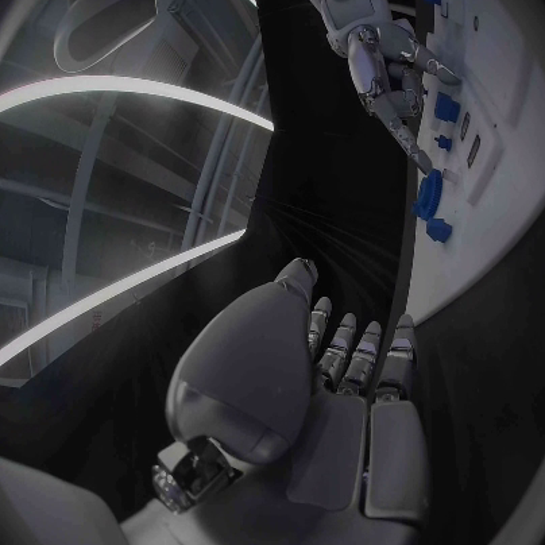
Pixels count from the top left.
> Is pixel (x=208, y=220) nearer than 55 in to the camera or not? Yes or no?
no
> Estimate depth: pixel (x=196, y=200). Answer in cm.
Looking through the camera, pixel (x=196, y=200) is about 224 cm away.
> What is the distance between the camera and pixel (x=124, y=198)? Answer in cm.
The camera sees pixel (x=124, y=198) at a depth of 155 cm.
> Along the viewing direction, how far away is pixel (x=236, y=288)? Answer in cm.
The camera sees pixel (x=236, y=288) at a depth of 109 cm.
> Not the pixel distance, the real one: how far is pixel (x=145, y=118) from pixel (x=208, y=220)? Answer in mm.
The segment joining pixel (x=145, y=118) and pixel (x=208, y=220) has a length of 1339 mm.
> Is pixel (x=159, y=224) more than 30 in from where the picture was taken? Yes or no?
yes
